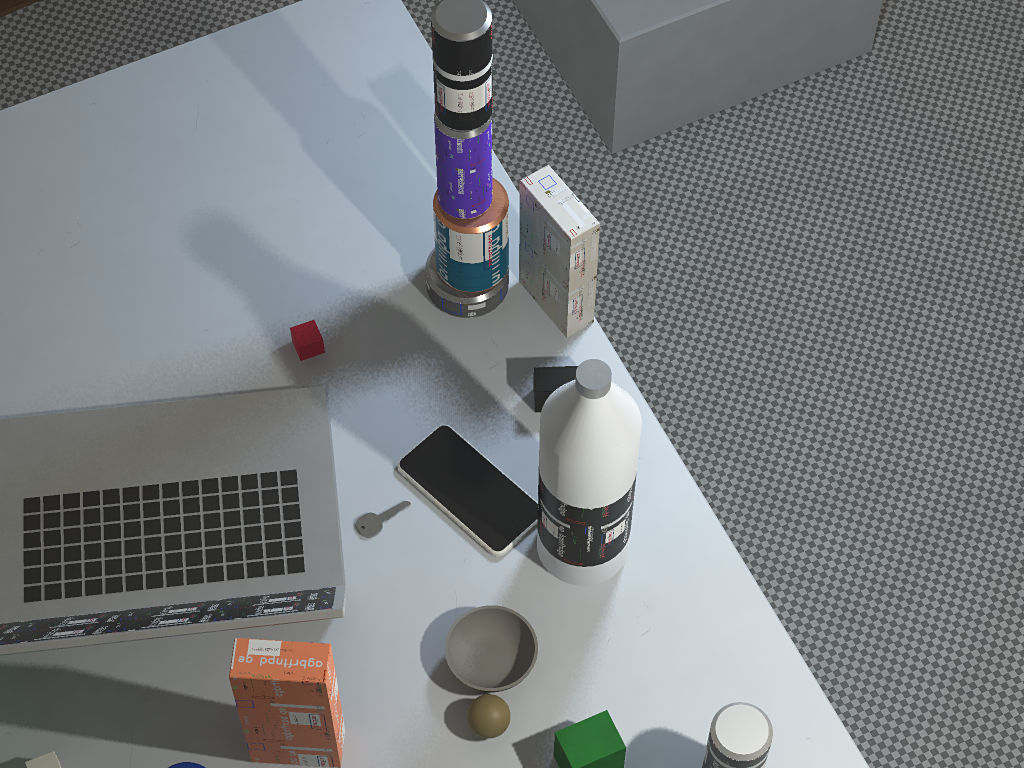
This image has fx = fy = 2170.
Determine the distance from the block seen at (307, 340) to the phone seen at (470, 490). A rough figure will do.
Answer: 0.2 m.
Determine whether the phone seen at (470, 490) is located at a distance greater than 4 m from the camera. (yes/no)
Answer: No.
Tell which is farther away: the spot at pixel (81, 645) or the spot at pixel (330, 315).
Answer: The spot at pixel (330, 315).
From where this photo was taken, how far away is the block seen at (307, 340)? A rough figure will do.
Answer: 2.2 m.
what depth is the bowl seen at (491, 648) at
A rough figure will do.
Answer: 2.0 m.
